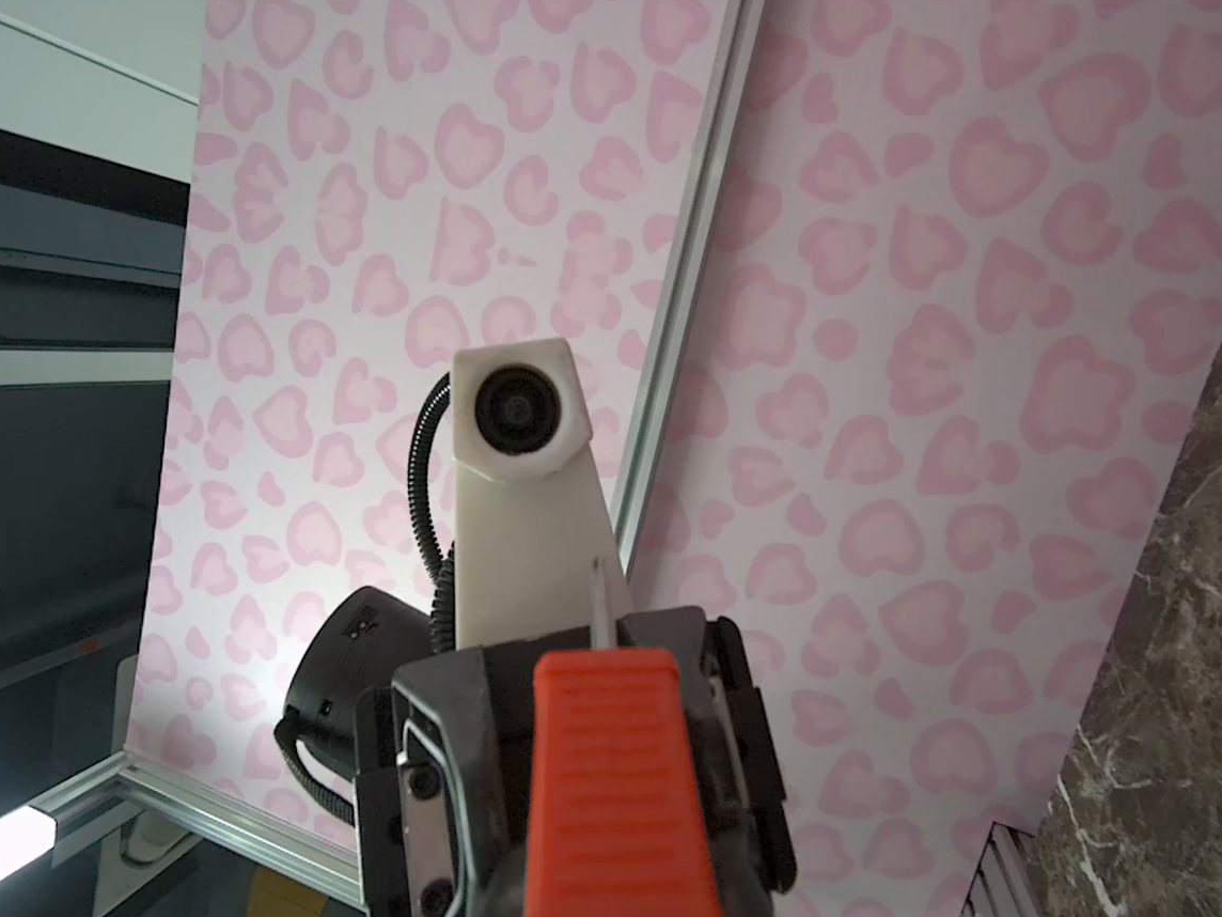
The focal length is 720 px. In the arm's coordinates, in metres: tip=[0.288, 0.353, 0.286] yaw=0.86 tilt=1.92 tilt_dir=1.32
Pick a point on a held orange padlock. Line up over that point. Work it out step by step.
Held orange padlock: pixel (619, 835)
Going straight down, the gripper lands at: (609, 888)
Gap right in the picture ≈ 0.001 m
Gap up in the picture ≈ -0.021 m (measured in the arm's xy plane; from this camera angle, the point appears above the landing spot)
Picture right, in the arm's axes = (cos(yaw), sin(yaw)) = (cos(0.86), sin(0.86)) = (0.652, 0.758)
Picture up, in the arm's axes = (-sin(yaw), cos(yaw)) = (-0.758, 0.652)
Move = gap right × picture right + gap up × picture up = 0.001 × (0.652, 0.758) + (-0.021) × (-0.758, 0.652) = (0.017, -0.013) m
Target = tip + move = (0.288, 0.353) + (0.017, -0.013) = (0.305, 0.340) m
Distance to move = √(0.017² + (-0.013)²) = 0.021 m
Lined up already (within 0.02 m)? 0.021 ≥ 0.02, so no
